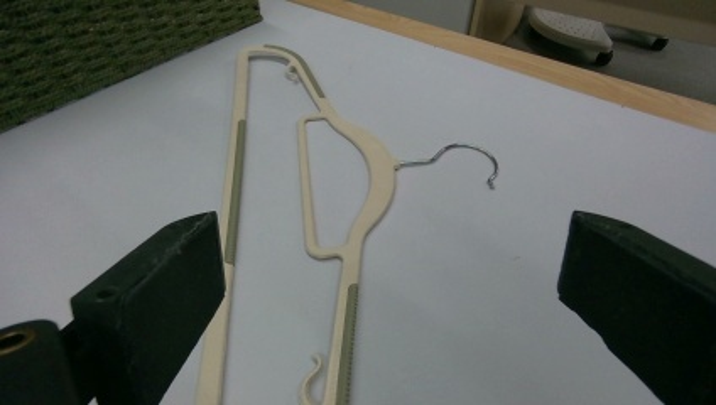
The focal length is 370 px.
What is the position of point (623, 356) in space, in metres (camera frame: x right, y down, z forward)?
(0.056, 0.033, 0.077)

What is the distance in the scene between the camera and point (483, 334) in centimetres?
19.7

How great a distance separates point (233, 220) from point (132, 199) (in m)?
0.085

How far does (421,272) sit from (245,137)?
0.189 m

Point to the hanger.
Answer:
[372,169]

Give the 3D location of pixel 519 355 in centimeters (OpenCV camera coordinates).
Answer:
(8.4, 7.9, 18.9)

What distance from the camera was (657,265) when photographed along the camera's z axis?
0.225 feet

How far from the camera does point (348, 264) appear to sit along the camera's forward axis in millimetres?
224

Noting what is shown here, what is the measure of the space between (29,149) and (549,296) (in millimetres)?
411

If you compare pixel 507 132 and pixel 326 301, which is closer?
pixel 326 301

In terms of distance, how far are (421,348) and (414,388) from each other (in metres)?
0.021

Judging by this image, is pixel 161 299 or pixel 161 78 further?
pixel 161 78

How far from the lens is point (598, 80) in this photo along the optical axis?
0.407m

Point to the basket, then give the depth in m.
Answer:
[102,43], 0.348 m

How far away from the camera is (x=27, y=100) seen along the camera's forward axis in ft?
1.063

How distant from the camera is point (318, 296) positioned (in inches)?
8.40

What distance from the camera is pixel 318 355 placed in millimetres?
190

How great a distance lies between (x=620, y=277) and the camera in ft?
0.250

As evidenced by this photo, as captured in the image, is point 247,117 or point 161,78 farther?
point 161,78
